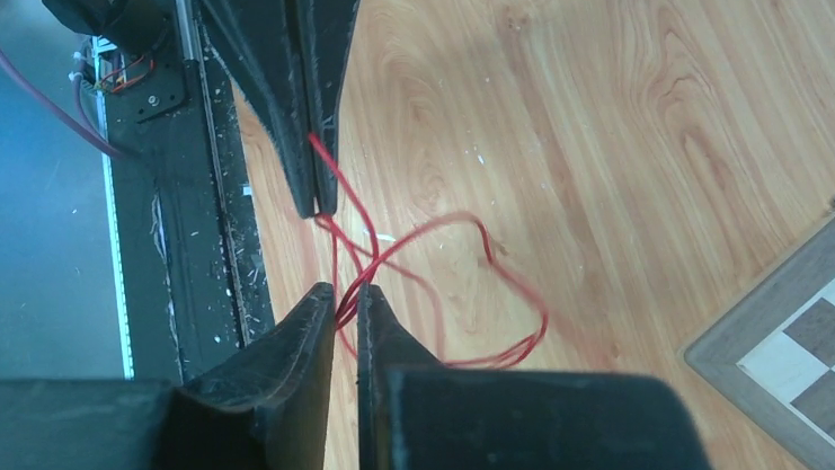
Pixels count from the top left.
<question>Advance the TCP 0.03 metres along its approach direction: would it remain short of the chessboard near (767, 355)? Write 1 for yes and 0 for no.</question>
<answer>1</answer>
<question>Is the chessboard on the left or right of the gripper as seen in the photo?</question>
<answer>Right</answer>
